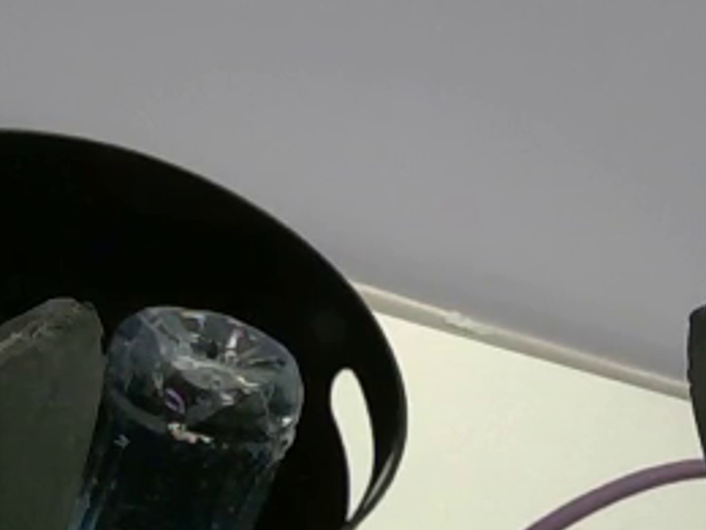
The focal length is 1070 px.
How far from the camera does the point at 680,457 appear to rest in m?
0.882

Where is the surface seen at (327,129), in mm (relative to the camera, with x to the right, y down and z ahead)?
(-19, -103, 805)

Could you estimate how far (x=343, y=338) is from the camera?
398mm

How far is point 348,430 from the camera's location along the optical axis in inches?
15.51

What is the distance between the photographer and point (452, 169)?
32.88 inches

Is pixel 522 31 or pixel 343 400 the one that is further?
pixel 522 31

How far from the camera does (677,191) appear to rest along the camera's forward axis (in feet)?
2.835

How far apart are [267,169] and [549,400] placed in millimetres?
294

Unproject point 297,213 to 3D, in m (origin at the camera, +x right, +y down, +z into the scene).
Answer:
(-0.043, -0.042, 0.850)

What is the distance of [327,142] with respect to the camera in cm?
81.2

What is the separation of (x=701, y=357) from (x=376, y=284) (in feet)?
2.479

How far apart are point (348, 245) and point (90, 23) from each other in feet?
0.880

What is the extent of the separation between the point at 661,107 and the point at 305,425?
0.514m

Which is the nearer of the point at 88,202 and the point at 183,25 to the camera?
the point at 88,202

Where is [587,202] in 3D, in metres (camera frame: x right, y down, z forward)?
(0.194, -0.052, 0.863)

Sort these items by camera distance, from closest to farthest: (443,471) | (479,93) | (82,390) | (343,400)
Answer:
1. (82,390)
2. (343,400)
3. (443,471)
4. (479,93)

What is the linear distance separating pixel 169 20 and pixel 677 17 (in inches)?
14.58

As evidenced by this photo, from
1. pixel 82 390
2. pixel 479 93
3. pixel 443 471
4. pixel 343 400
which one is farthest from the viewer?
pixel 479 93

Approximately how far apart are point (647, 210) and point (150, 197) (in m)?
0.563

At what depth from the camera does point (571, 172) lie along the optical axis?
0.845 meters

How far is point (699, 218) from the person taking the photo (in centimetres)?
88.2

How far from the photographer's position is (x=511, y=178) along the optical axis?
2.771 ft

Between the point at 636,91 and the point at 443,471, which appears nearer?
the point at 443,471
